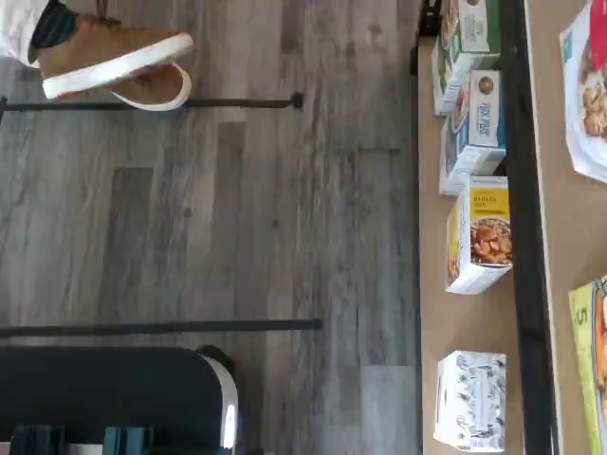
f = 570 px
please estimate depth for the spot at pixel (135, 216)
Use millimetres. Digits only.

1121

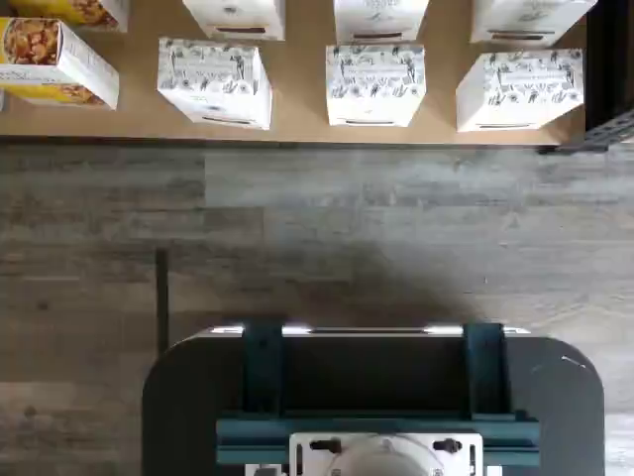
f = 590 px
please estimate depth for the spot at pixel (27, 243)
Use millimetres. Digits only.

1003

